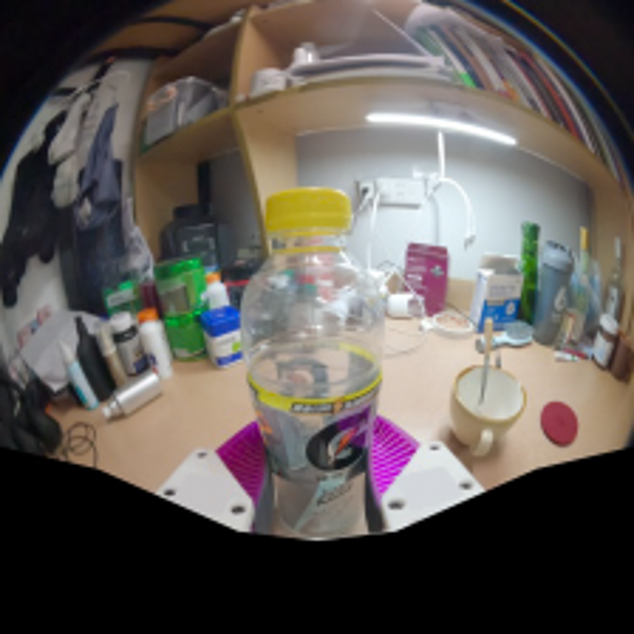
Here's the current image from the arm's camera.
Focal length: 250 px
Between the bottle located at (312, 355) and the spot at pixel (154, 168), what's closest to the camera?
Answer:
the bottle located at (312, 355)
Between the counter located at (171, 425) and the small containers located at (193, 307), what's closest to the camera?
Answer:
the counter
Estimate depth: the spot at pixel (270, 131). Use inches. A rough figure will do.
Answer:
17in
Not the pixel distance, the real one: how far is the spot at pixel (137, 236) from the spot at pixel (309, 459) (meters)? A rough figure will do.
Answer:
0.69m
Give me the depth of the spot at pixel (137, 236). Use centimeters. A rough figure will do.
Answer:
50cm
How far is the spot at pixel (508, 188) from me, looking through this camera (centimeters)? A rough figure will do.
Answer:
50cm
